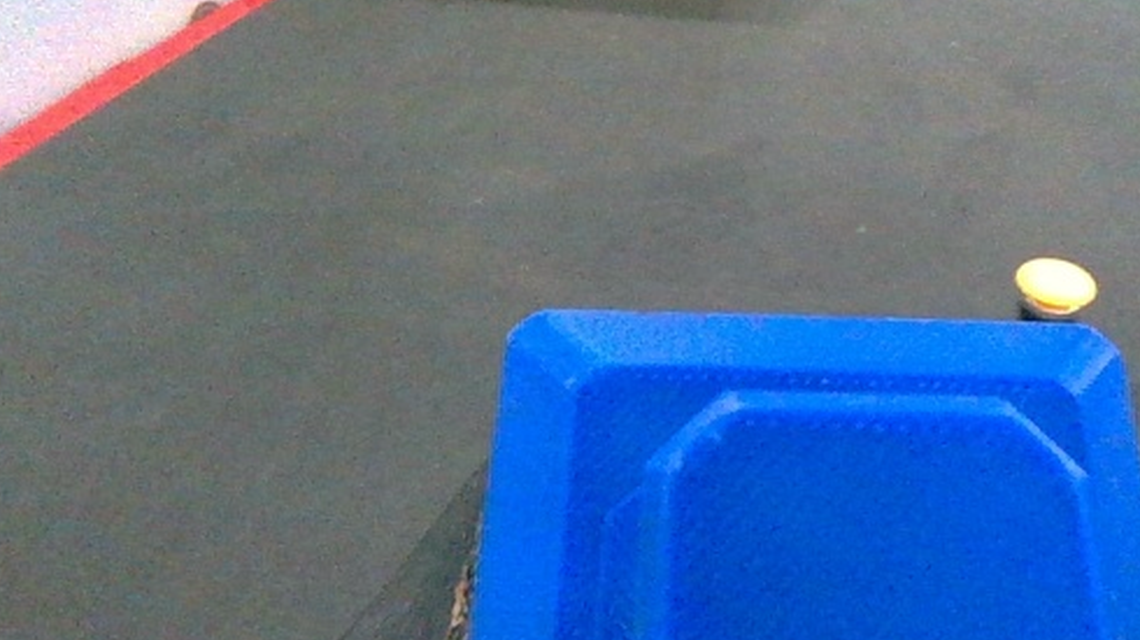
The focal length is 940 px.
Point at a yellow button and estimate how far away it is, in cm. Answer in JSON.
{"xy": [1059, 287], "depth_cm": 49.3}
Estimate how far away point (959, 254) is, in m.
0.668
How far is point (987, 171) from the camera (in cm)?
78.6
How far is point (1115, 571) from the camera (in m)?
0.067
